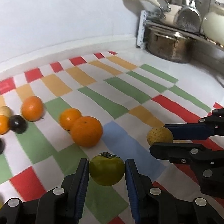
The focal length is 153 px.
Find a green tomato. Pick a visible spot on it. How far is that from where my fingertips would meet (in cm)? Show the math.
Where the fingertips would meet: pixel (106, 163), depth ≈ 13.1 cm
Green tomato: pixel (106, 169), depth ≈ 11.5 cm
Ahead = object depth - fingertip depth = 11.5 - 13.1 = -1.6 cm
Right of the fingertips ≈ 0.0 cm
Down from the fingertips ≈ 0.0 cm
Straight-line distance = √(ahead² + right² + down²) = √((-1.6)² + 0.0² + 0.0²) = 1.6 cm
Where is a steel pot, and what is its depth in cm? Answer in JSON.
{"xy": [169, 45], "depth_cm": 45.3}
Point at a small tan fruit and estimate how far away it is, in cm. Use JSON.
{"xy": [4, 110], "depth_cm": 21.3}
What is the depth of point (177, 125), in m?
0.154
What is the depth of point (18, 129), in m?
0.200
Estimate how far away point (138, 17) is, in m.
0.494
